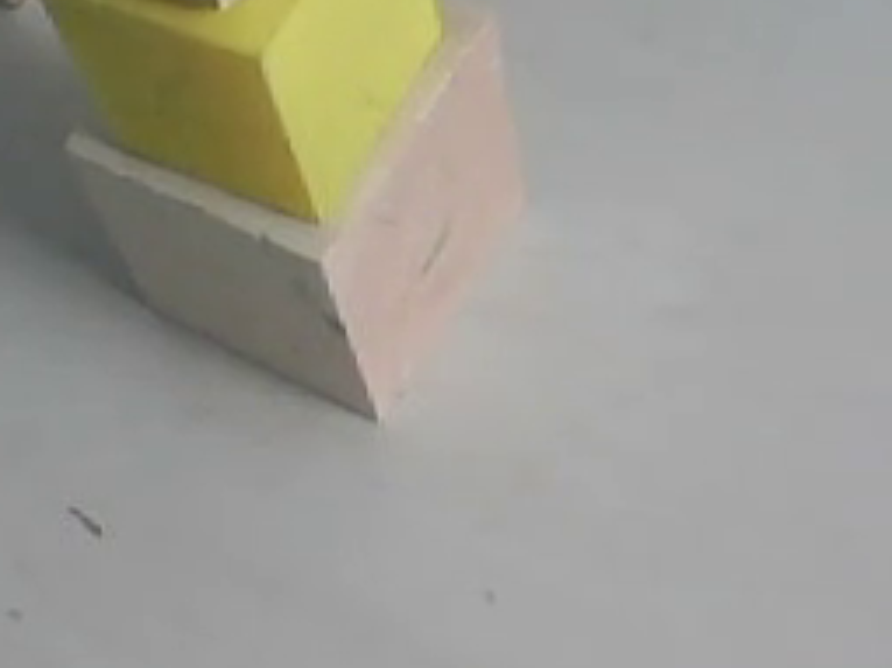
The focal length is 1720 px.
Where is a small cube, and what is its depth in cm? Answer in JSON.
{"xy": [334, 309], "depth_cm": 41.8}
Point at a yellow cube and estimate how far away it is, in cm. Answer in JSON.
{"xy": [264, 99], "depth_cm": 36.4}
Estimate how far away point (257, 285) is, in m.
0.434
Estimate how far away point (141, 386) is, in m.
0.490
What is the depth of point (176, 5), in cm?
35.8
